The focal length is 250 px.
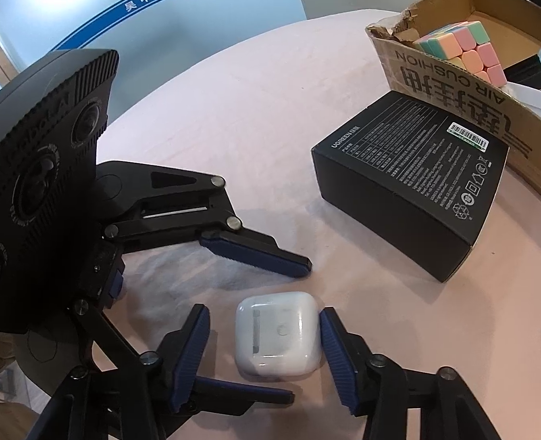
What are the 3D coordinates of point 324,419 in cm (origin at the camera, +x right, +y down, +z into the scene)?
(3.0, 10.2, 9.6)

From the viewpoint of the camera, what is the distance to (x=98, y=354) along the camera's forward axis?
15.6 cm

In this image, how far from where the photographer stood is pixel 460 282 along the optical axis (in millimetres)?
116

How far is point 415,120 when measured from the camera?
145 mm

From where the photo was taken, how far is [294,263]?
135 millimetres

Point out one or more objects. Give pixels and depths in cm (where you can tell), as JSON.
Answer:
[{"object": "case", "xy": [279, 339], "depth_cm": 11.2}, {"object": "cardboard box", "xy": [462, 75]}]

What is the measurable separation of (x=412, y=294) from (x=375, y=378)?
0.077 m

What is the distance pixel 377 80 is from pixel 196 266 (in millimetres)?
310

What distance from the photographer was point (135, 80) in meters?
1.009

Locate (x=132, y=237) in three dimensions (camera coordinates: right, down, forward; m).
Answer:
(-0.063, 0.007, 0.101)

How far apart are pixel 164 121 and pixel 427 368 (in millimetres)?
461

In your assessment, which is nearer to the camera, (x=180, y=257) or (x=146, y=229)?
(x=146, y=229)

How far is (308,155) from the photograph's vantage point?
21.4 centimetres

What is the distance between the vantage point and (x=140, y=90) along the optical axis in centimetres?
106.7

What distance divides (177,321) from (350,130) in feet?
0.579

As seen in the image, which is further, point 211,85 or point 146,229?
point 211,85

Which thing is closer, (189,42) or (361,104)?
(361,104)

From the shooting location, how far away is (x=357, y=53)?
1.131ft
